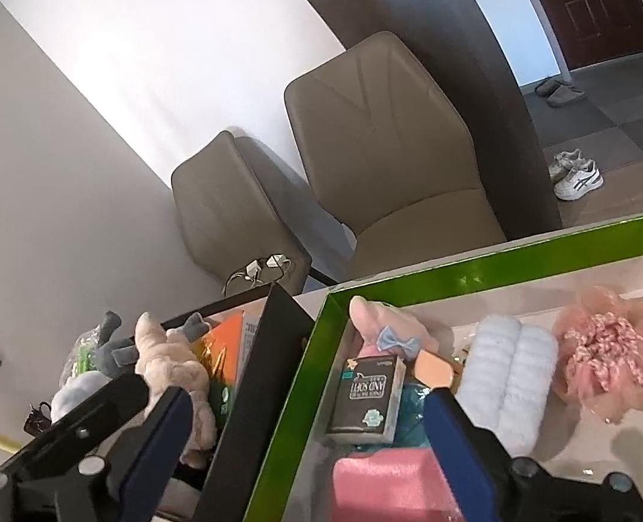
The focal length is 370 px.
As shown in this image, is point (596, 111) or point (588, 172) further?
point (596, 111)

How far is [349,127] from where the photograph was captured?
0.94 meters

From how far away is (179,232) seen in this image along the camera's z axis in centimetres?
133.6

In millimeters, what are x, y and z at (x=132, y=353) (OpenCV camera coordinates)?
(-189, 90, 320)

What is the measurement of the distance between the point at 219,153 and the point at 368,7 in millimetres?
645

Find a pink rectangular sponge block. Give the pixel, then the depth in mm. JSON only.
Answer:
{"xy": [385, 503], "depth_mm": 173}

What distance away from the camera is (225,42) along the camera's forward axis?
0.92m

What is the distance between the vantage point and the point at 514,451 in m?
0.15

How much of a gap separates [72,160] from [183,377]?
1.18 m

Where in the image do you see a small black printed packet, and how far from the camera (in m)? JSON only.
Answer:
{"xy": [367, 399], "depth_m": 0.230}

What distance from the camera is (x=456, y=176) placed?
2.959ft

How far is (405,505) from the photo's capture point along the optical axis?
0.17 meters

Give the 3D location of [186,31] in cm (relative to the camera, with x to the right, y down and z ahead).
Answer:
(-40.3, -71.9, 90.4)

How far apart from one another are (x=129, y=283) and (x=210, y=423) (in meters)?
1.06

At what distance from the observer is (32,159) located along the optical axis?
2.882 ft

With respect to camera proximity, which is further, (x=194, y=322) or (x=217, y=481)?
(x=194, y=322)

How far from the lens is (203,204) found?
1.23 m

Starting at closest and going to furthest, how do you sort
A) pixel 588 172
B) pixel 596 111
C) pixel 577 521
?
pixel 577 521
pixel 588 172
pixel 596 111

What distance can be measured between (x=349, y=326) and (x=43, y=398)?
0.95 meters

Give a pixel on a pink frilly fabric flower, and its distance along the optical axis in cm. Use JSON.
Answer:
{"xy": [610, 360], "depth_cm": 16.0}

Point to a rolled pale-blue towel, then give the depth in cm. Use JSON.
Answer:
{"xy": [515, 366], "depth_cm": 17.7}
